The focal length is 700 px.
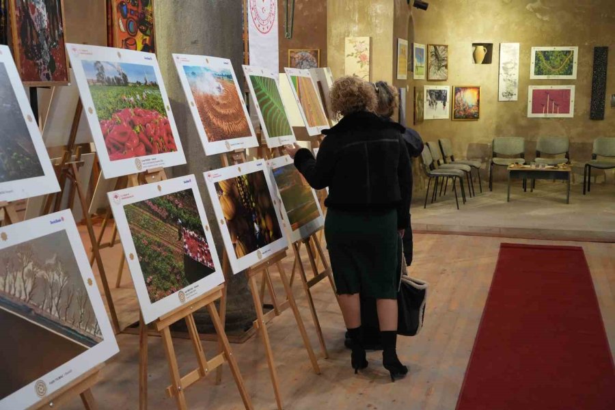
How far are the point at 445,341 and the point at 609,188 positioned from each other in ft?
24.7

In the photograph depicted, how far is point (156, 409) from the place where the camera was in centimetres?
325

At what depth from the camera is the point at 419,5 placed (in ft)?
32.7

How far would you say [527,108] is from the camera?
36.6ft

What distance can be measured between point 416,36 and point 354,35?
1.93 metres

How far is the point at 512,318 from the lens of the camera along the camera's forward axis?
453 centimetres

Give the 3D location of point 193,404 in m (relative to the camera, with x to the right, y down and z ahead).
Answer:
(-0.54, 0.94, 3.29)

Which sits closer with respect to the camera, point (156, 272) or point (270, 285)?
point (156, 272)

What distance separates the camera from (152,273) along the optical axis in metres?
2.61

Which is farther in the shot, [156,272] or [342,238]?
[342,238]

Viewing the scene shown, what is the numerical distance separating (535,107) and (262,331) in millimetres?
9025

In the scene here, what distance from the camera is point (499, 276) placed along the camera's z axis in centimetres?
559

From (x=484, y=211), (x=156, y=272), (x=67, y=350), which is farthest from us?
(x=484, y=211)

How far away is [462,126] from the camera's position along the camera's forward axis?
36.9 ft

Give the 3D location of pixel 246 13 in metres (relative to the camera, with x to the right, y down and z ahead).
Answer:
(-0.41, -1.29, 4.70)

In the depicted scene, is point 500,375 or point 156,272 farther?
point 500,375

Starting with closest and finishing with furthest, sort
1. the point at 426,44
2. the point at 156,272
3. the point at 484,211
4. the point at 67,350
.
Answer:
the point at 67,350 → the point at 156,272 → the point at 484,211 → the point at 426,44

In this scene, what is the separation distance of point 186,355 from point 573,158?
877 cm

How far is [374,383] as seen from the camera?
11.6 ft

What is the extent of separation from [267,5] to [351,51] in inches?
173

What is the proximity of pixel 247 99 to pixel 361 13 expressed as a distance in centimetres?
320

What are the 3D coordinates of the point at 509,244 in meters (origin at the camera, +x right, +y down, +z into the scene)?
(1.95, 0.39, 6.78)

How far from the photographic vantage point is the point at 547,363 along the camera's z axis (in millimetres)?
3783
